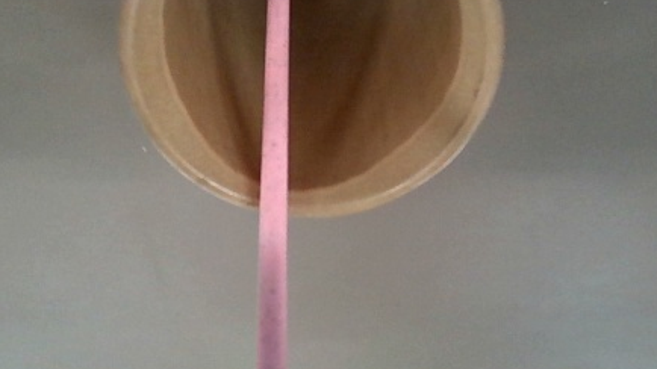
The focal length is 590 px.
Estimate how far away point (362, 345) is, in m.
0.429
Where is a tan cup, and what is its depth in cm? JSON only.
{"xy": [311, 41], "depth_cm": 20.9}
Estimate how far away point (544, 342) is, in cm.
43.1
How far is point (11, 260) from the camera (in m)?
0.355
